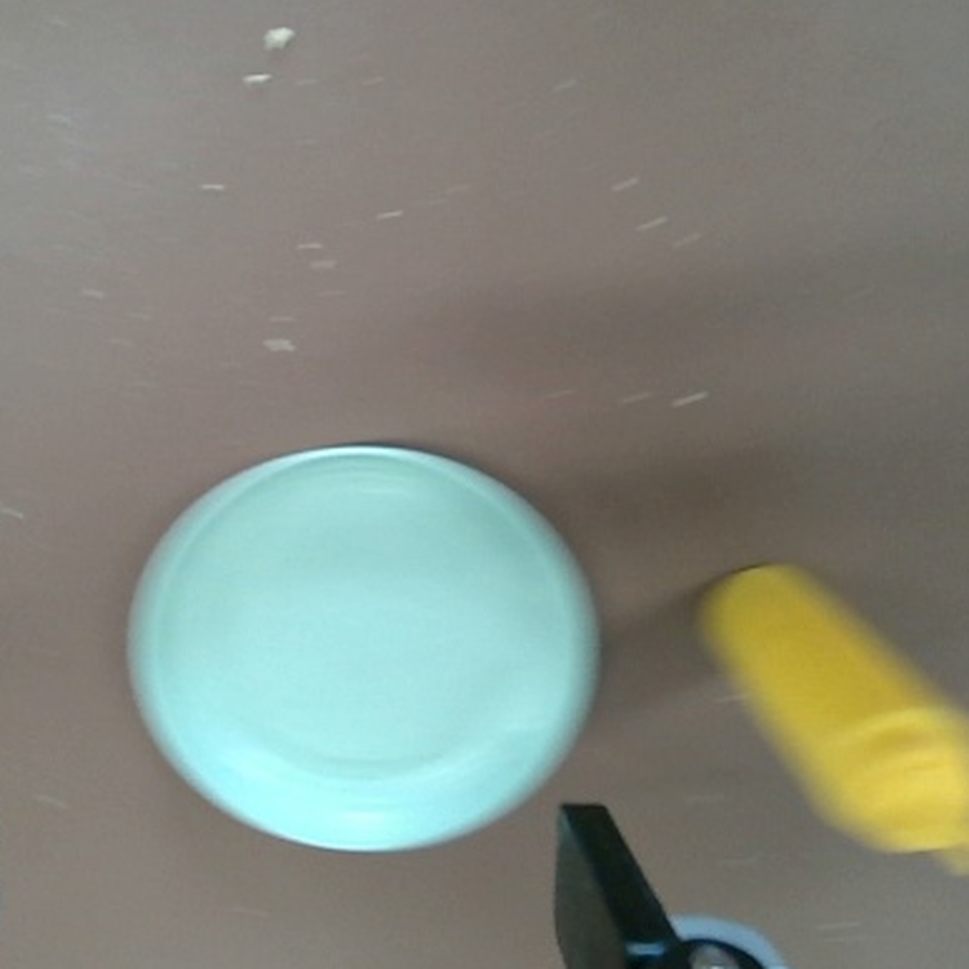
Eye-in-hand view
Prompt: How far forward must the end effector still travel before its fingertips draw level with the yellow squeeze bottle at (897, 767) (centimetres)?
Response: 12.3 centimetres

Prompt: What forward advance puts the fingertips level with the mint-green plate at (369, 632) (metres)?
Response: 0.285 metres

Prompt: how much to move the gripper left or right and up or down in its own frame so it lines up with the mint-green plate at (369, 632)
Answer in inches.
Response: Right by 0.9 inches, down by 1.9 inches

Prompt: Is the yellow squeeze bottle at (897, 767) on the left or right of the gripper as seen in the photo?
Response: Right

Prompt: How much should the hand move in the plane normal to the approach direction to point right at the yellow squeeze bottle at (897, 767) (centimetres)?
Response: Right by 17.9 centimetres, down by 4.5 centimetres

